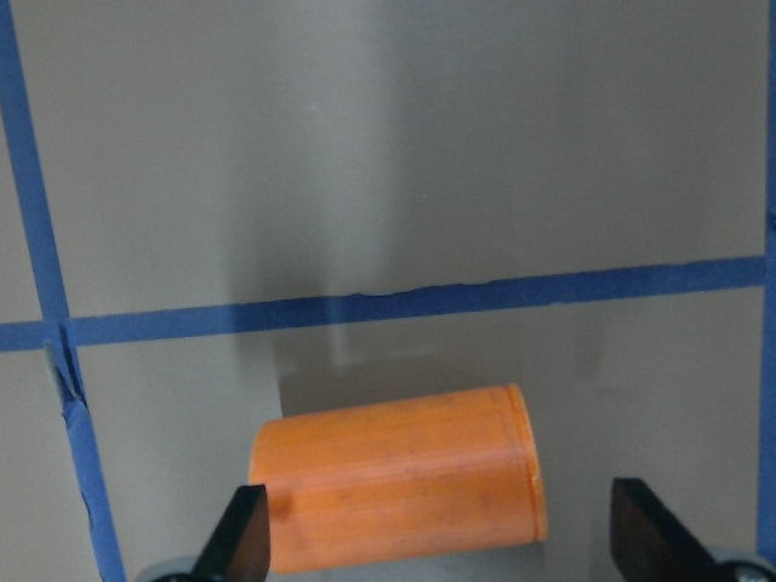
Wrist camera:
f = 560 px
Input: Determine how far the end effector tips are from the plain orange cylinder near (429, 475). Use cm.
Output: around 0.7 centimeters
